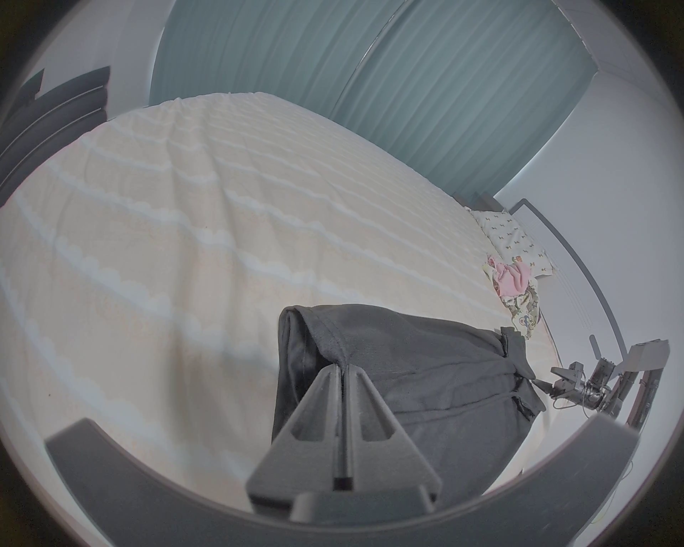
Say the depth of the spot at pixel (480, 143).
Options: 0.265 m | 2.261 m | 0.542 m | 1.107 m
1.107 m
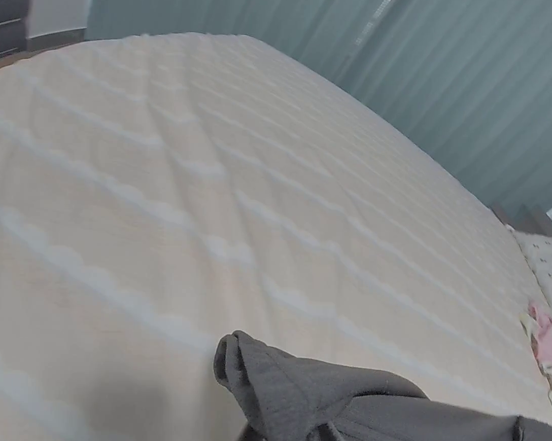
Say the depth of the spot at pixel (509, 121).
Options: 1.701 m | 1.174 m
1.174 m
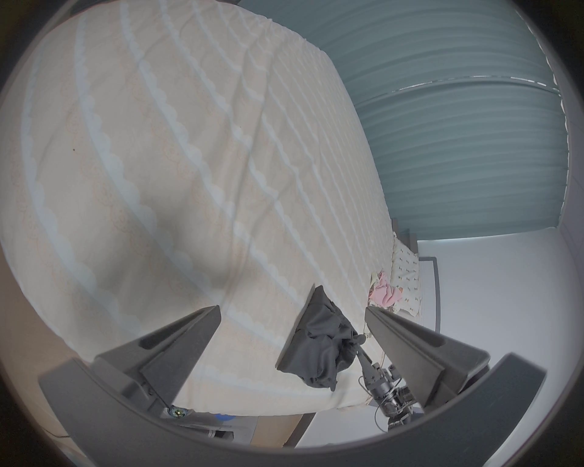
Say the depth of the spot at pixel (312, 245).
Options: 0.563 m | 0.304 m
0.304 m
